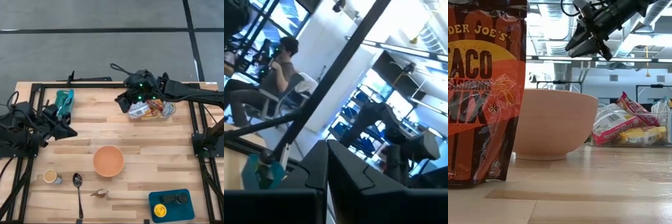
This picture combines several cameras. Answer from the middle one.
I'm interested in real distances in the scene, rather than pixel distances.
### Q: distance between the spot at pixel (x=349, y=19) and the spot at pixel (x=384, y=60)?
They're about 132.8 cm apart.

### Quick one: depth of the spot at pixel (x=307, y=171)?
It's roughly 6.8 cm from the lens.

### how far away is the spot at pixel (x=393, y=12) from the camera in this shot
It's about 374.8 cm away.

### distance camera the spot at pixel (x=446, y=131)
Its depth is about 512.9 cm.

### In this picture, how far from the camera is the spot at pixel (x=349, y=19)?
The depth is 452.2 cm.

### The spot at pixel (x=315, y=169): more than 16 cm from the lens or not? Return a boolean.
False

